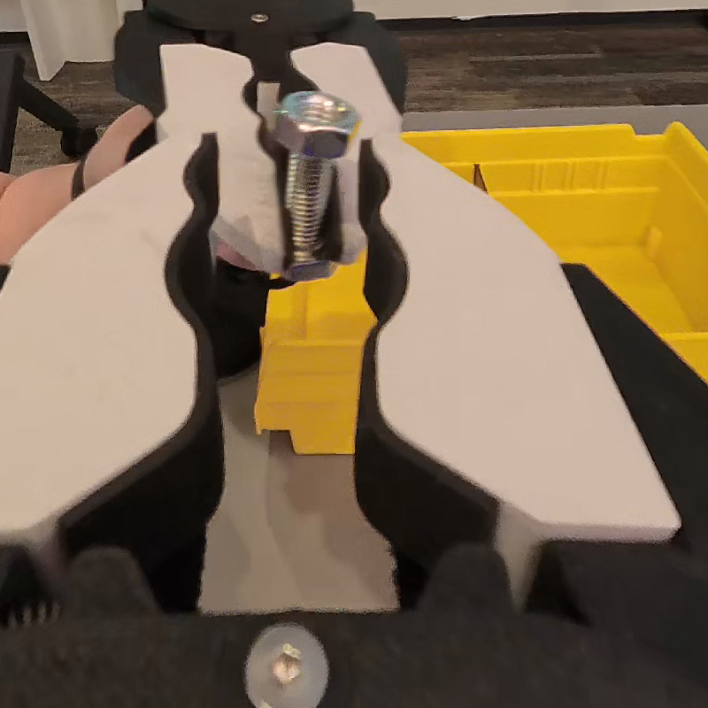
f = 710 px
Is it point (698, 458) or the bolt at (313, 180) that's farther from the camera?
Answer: The bolt at (313, 180).
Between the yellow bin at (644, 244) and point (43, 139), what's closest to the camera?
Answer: The yellow bin at (644, 244).
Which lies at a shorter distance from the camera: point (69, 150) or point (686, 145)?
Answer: Point (686, 145).
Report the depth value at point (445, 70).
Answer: 249.5 centimetres.
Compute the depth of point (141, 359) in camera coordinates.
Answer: 8.1 centimetres.
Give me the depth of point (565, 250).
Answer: 56.7 centimetres.
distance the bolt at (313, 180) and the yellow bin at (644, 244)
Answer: 47.5 centimetres.
